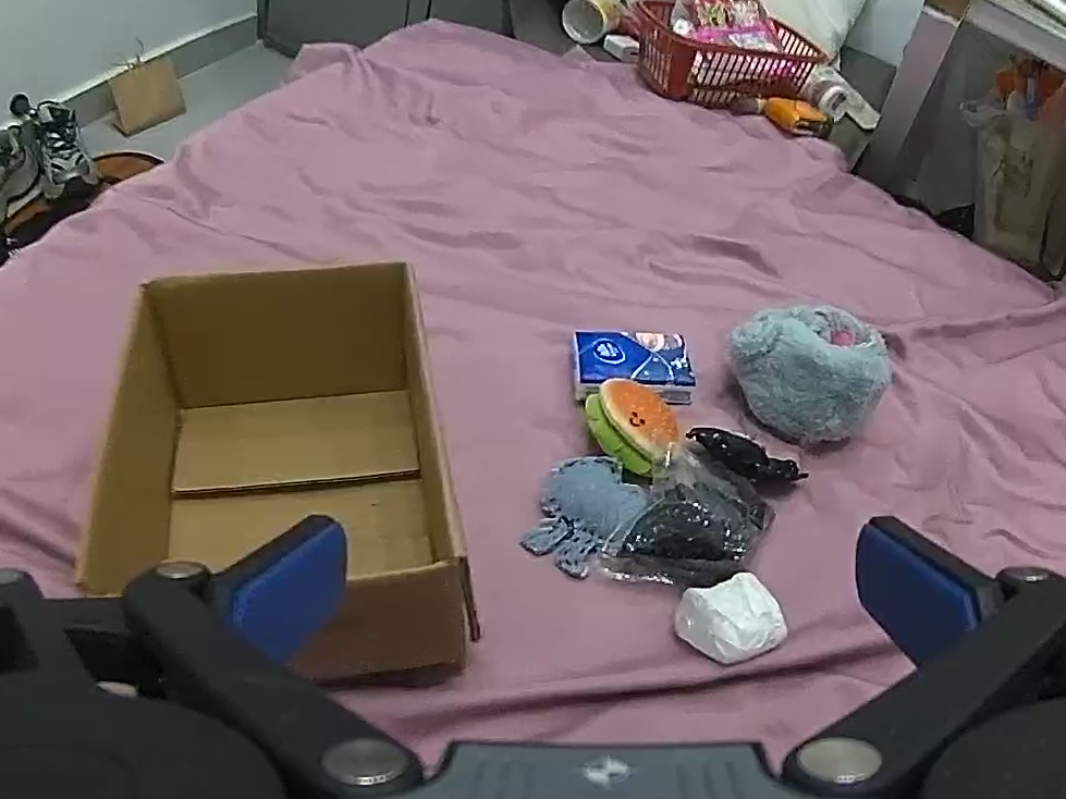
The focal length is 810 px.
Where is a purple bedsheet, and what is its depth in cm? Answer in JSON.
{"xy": [613, 194], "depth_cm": 65.6}
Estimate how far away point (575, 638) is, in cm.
37.0
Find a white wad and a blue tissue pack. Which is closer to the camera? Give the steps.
White wad: pixel (730, 621), depth ≈ 36.0 cm
Blue tissue pack: pixel (632, 363), depth ≈ 48.7 cm
Comparison: 36.0 < 48.7
Answer: white wad
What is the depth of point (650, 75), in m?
0.856
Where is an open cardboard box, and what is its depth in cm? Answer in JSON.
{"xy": [286, 433], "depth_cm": 43.2}
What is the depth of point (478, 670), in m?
0.345
